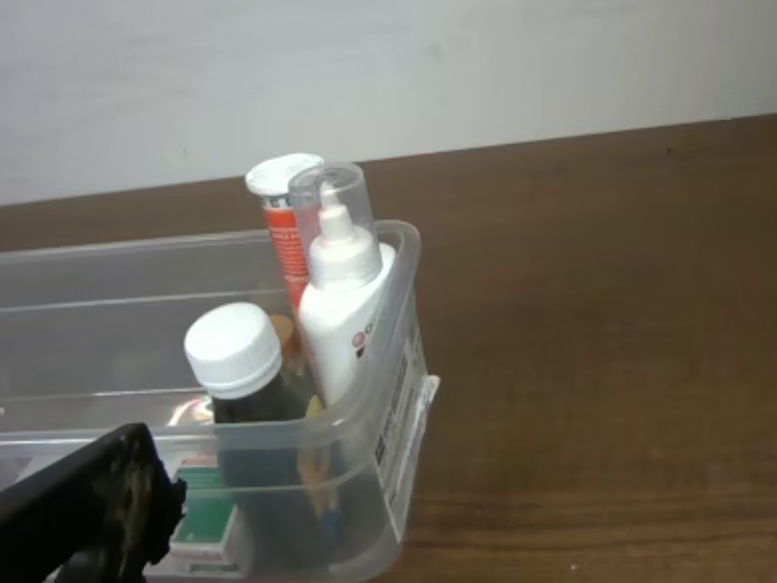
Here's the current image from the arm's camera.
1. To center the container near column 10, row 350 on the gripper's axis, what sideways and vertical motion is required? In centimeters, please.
left by 26.5 centimeters and down by 14.9 centimeters
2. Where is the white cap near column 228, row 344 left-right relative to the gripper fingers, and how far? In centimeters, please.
left by 8.2 centimeters
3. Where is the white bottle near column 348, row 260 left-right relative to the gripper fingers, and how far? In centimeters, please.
left by 4.8 centimeters
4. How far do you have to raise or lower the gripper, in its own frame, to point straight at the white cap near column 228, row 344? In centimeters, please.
down by 5.8 centimeters
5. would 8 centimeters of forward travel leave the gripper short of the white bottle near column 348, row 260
yep
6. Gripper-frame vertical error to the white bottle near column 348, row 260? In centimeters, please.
down by 4.8 centimeters
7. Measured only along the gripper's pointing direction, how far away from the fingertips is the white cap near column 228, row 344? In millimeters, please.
about 110 millimeters
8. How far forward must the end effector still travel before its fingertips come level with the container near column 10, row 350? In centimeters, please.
about 23.1 centimeters
